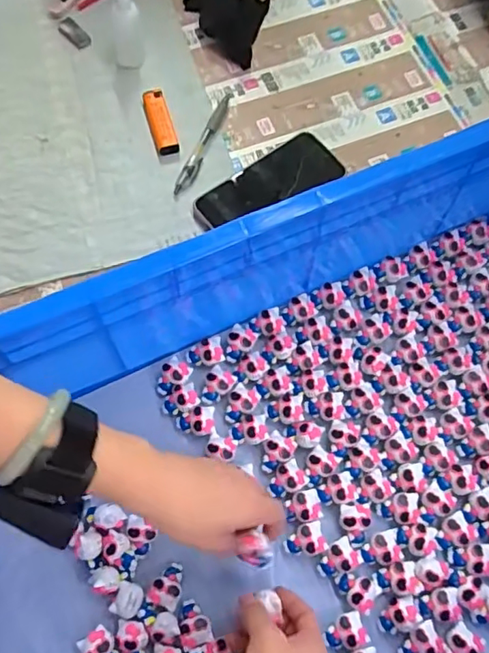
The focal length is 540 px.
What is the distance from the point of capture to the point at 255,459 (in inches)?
18.84

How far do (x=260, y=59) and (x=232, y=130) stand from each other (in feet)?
0.362

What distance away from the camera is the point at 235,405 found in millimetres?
488

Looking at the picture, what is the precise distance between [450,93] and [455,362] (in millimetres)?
358

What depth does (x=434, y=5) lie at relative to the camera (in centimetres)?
74.1

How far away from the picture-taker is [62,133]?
2.096 feet

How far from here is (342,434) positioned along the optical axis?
0.477m

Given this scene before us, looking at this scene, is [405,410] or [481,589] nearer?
[481,589]

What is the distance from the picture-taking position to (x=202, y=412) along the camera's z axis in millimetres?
481

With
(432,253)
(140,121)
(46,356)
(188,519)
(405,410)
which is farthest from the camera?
(140,121)

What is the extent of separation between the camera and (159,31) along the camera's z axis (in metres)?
0.705

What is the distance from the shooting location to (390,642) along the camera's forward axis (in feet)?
1.389

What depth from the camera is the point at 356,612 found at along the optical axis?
423mm

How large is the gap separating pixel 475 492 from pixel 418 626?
0.120 metres

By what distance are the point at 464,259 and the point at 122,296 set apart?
1.147ft

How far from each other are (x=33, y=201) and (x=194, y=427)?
317 mm

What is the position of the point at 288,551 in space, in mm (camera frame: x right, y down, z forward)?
(37, 191, 450)

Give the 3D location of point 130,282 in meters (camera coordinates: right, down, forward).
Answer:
(-0.081, -0.031, 0.391)

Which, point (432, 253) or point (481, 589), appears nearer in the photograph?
point (481, 589)

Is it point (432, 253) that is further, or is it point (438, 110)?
point (438, 110)

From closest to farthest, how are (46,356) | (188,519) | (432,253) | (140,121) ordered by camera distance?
(188,519)
(46,356)
(432,253)
(140,121)

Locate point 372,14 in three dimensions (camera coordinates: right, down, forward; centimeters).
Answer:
(16.0, -38.9, 72.5)

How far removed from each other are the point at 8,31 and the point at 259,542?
67.5 cm
